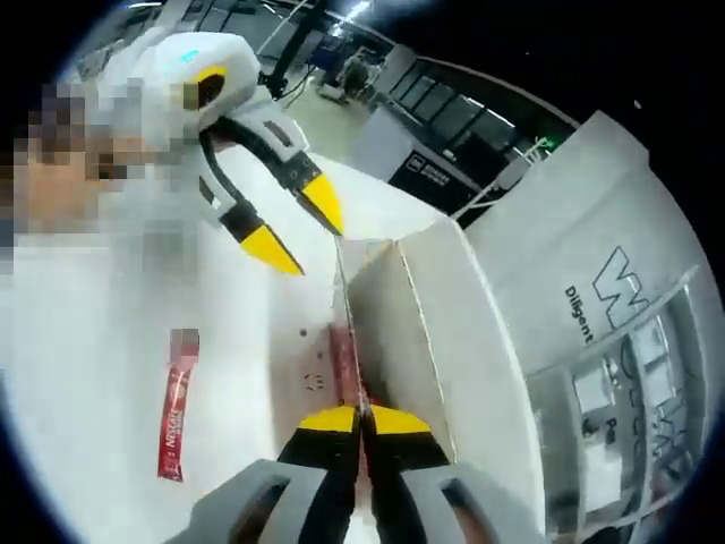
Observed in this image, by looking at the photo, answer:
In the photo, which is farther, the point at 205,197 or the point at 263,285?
the point at 263,285

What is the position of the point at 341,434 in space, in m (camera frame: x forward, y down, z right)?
(0.081, 0.054, -0.008)

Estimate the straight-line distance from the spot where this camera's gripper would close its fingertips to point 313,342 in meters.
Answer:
0.138

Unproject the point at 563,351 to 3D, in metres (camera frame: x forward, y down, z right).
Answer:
(1.583, 0.538, 1.840)

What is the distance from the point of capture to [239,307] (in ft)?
0.718

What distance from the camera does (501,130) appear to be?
8.096 ft

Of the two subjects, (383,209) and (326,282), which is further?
(383,209)

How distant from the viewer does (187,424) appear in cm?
13.3

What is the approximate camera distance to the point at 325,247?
34.2 cm

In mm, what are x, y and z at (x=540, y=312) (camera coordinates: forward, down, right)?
(1832, 182, 1700)

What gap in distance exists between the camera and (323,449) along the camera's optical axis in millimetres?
70

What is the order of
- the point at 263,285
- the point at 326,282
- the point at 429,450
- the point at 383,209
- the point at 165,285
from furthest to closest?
1. the point at 383,209
2. the point at 326,282
3. the point at 263,285
4. the point at 165,285
5. the point at 429,450

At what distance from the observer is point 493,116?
2489 millimetres

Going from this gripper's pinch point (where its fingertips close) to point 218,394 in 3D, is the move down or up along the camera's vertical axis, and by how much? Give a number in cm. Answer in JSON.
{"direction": "down", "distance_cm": 3.1}

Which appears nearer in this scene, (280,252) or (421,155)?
(280,252)

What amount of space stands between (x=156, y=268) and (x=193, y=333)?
8.4cm

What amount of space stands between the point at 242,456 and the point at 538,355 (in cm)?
245.6

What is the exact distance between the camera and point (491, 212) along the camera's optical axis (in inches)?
81.47

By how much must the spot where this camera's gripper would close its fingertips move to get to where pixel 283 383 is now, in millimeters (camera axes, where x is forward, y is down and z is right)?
(79, 30, -85)

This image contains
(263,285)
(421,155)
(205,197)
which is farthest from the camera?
(421,155)

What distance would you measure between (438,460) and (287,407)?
17.1cm

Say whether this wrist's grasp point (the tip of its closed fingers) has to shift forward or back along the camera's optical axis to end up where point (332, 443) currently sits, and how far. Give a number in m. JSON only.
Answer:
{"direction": "back", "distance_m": 0.053}

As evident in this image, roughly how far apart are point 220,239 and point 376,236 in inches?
11.16

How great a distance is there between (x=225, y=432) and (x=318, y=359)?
0.401 ft

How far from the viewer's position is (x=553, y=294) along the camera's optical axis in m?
1.737

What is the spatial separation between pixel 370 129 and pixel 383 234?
2268 millimetres

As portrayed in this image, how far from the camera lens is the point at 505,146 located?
97.25 inches
